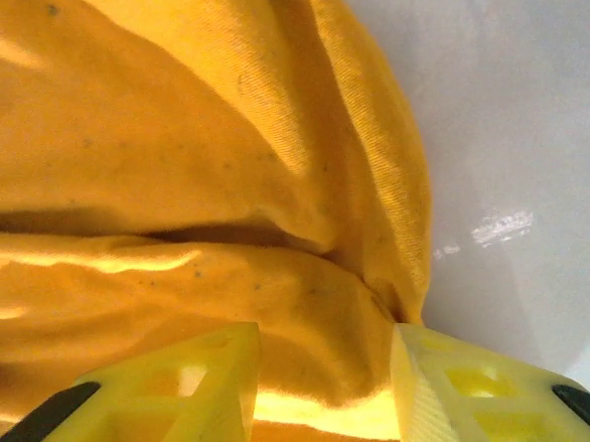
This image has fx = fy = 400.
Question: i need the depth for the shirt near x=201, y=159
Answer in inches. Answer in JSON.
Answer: {"estimate_in": 5.2}

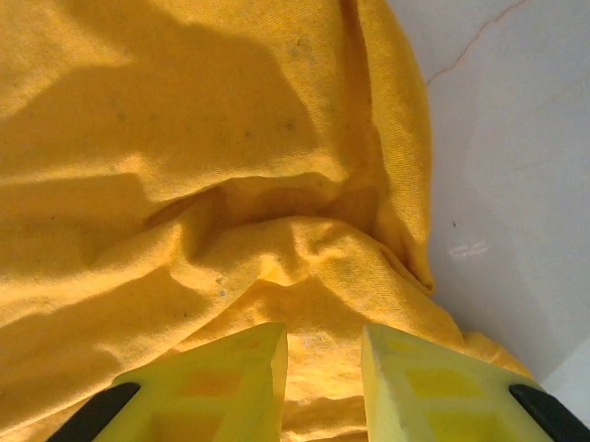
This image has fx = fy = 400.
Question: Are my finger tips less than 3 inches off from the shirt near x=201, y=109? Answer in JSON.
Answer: {"estimate": false}

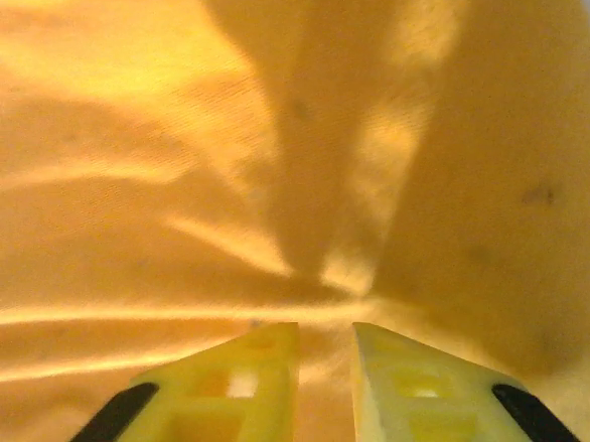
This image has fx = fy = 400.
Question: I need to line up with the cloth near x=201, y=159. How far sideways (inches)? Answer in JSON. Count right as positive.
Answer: {"right_in": -1.2}

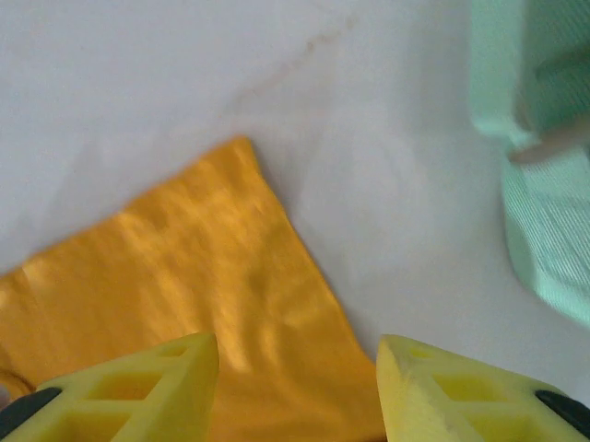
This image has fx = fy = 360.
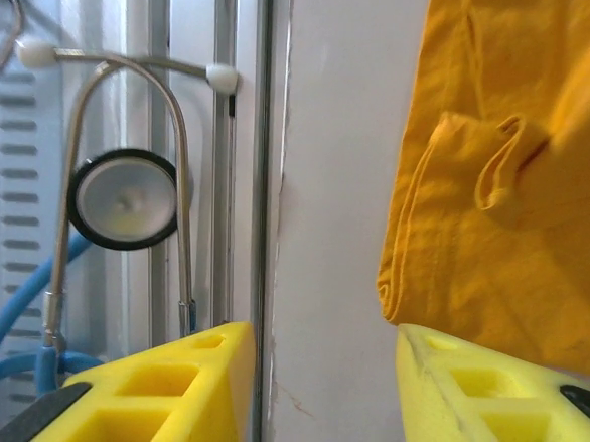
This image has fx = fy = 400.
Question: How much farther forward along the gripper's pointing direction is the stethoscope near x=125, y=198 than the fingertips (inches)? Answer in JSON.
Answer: {"estimate_in": 3.2}

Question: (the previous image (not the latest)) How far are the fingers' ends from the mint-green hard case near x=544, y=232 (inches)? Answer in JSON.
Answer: {"estimate_in": 3.4}

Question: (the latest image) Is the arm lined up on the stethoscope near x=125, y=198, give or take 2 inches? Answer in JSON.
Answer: {"estimate": false}

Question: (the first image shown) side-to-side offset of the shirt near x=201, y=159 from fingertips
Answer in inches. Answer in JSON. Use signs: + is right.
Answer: {"right_in": -1.6}

